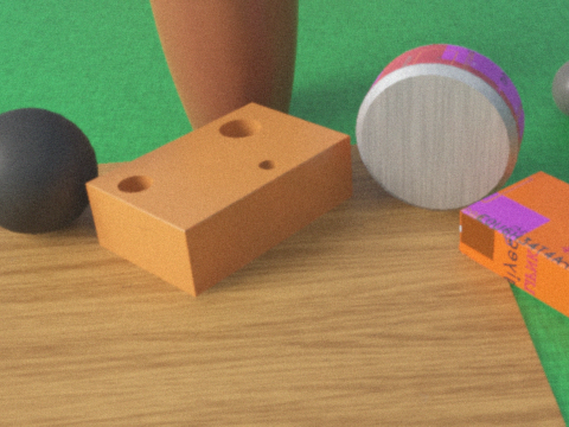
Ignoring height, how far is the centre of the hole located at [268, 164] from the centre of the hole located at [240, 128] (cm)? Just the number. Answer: 5
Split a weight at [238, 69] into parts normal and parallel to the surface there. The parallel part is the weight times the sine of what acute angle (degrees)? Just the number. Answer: 82
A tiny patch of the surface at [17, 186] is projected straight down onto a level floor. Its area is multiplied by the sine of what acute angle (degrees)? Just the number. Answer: 14
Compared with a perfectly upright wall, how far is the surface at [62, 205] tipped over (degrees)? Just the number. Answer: 13
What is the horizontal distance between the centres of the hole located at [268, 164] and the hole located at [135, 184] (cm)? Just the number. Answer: 7
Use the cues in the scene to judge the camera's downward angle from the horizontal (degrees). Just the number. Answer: 31
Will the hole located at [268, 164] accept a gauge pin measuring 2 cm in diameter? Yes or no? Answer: No.
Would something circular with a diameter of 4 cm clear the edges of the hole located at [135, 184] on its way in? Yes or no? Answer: No.
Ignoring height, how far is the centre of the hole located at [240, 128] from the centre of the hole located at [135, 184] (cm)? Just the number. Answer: 7
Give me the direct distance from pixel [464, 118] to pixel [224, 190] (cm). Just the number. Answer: 12
